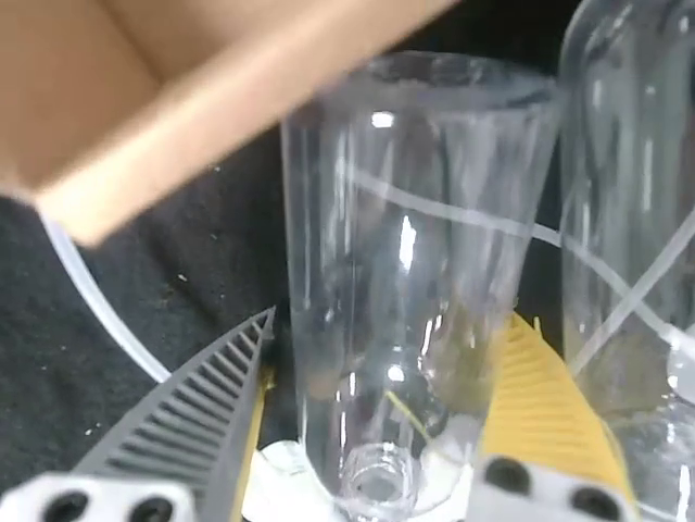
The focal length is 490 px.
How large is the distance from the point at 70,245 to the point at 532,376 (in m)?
0.11

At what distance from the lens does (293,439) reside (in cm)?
14.8

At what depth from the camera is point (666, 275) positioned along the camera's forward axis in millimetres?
123

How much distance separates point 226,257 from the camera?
122 millimetres

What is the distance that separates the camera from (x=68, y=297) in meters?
0.13

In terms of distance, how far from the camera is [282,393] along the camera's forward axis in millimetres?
138

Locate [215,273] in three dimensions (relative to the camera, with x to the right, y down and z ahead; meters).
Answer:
(-0.030, 0.005, 0.124)

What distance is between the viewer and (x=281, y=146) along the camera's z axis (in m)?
0.11

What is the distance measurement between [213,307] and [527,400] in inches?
3.06

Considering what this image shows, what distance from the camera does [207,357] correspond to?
0.11m

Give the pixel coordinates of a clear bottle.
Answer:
[412, 272]

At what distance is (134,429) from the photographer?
0.285ft

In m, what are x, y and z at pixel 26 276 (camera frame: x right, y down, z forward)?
(-0.076, 0.006, 0.123)

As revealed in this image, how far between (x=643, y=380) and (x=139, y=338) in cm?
13.7

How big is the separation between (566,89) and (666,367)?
83 mm

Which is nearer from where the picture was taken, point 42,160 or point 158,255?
point 42,160

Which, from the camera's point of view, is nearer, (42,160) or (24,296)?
(42,160)

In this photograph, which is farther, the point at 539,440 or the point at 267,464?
the point at 267,464
